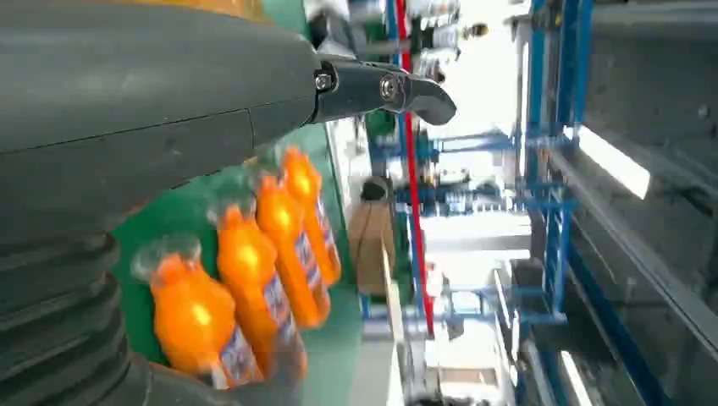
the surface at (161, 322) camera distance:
34.8 cm
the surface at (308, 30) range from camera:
85.5 cm
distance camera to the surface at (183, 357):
35.3 cm
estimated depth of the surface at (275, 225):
54.8 cm
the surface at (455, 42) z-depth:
352.8 cm
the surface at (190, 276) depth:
35.8 cm
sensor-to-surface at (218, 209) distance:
45.3 cm
